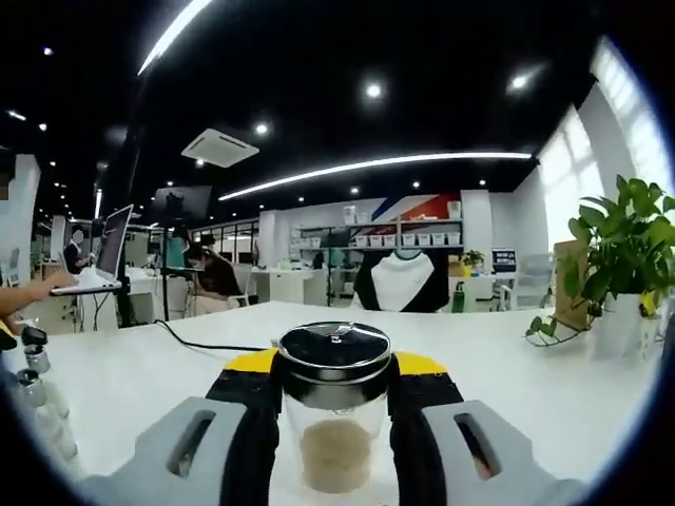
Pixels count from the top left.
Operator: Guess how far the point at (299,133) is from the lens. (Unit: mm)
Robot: around 3048 millimetres
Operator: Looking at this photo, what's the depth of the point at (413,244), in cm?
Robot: around 465.4 centimetres
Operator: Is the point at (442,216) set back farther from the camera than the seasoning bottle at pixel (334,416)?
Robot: yes
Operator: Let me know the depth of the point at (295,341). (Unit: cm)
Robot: around 10.2 centimetres
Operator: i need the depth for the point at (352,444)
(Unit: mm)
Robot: around 80 millimetres
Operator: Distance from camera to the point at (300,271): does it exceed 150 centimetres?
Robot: yes
